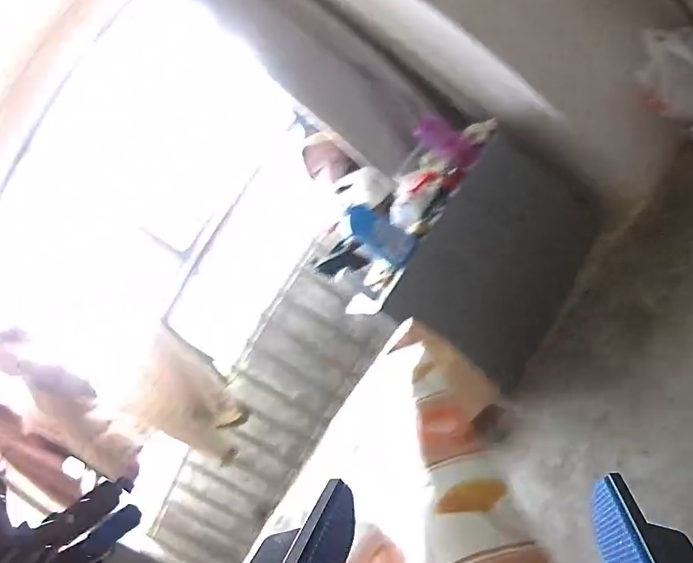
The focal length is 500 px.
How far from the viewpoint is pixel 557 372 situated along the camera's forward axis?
104.9cm

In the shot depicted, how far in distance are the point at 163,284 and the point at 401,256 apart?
5.807ft

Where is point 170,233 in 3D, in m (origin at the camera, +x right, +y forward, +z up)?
(-0.948, 2.539, 0.281)

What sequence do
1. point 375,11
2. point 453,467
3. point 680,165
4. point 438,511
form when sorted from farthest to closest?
point 375,11, point 680,165, point 453,467, point 438,511

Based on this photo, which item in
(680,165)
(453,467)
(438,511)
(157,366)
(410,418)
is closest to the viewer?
(438,511)

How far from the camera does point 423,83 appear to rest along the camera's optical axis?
1409 mm

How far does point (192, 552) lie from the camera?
2.518 metres

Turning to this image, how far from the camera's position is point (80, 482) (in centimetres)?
192.9

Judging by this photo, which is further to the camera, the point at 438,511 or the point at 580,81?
the point at 580,81

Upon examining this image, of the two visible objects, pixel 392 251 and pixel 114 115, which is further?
pixel 114 115

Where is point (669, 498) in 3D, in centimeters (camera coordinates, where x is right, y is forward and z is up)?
(47.6, 57.4, -32.1)

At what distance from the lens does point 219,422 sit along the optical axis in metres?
2.416

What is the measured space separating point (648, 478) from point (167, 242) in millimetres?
2447

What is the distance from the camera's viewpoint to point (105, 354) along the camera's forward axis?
2484mm

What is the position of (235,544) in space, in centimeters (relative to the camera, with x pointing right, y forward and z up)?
(-71.9, 253.1, -144.6)

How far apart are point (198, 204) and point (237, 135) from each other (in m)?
0.412

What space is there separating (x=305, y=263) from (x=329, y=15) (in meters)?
1.365

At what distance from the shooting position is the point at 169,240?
99.98 inches

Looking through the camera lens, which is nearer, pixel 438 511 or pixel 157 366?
pixel 438 511

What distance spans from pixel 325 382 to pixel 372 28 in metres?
1.759

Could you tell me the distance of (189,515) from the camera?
8.225ft

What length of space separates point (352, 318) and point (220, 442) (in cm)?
93.7

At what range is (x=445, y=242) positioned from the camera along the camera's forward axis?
3.760 ft
